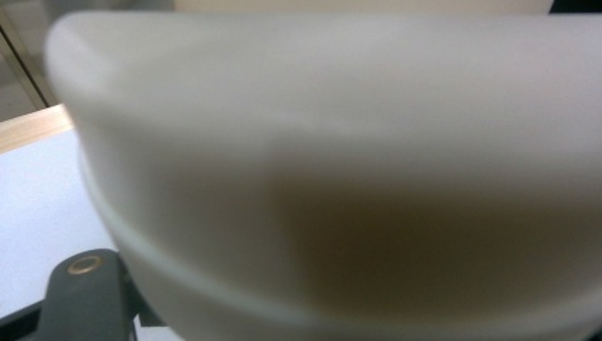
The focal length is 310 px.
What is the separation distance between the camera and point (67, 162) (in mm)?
196

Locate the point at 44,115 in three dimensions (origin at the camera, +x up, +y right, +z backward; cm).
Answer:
(5.1, -23.9, -28.4)

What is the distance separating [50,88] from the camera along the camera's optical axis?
111.7 cm

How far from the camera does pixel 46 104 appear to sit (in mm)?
1126

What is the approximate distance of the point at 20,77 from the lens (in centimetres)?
103.9

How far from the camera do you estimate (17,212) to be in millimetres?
164

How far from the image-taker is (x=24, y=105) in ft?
3.57

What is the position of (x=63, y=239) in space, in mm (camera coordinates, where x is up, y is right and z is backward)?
(-34, -117, -151)

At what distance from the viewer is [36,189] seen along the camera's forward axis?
177 millimetres

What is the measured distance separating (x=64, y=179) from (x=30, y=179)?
0.066 feet

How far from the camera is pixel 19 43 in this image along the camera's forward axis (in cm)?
100.2

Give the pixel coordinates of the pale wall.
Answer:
[367, 4]
